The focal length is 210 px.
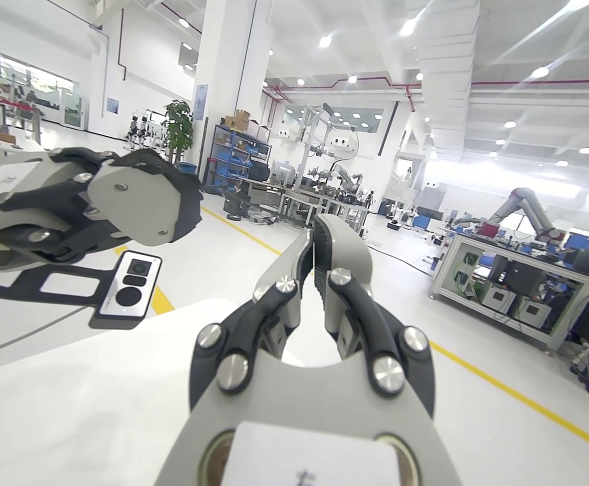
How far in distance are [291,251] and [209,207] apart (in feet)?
14.390

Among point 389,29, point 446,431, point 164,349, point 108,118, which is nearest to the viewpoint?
point 164,349

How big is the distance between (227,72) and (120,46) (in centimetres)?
340.9

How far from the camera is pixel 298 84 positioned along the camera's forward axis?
21.546 ft

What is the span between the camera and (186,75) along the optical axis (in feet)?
20.049

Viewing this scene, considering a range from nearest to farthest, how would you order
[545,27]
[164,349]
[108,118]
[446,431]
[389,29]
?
[164,349] → [446,431] → [545,27] → [389,29] → [108,118]

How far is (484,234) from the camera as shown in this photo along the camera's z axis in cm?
271.2

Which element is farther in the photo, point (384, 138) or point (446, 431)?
point (384, 138)

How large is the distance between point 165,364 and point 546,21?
5.700 metres

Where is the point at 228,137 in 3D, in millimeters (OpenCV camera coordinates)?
(-1907, -2064, 4673)

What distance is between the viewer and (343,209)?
406.5 cm

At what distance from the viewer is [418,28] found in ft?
11.614

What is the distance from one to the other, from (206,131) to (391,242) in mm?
5178

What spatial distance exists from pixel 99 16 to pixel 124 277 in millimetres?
8154

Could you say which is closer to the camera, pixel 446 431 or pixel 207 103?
pixel 446 431

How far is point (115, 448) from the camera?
0.816ft

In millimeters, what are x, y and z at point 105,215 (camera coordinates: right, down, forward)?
(-116, -7, 115)

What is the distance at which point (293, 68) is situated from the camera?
6.104 meters

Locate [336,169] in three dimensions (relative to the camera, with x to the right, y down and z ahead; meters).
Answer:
(0.452, -1.103, 3.876)

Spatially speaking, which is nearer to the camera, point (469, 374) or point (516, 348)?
point (469, 374)

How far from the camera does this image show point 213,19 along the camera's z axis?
13.818 ft

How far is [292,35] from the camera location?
5.219 metres

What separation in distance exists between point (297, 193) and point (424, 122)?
509.4 cm
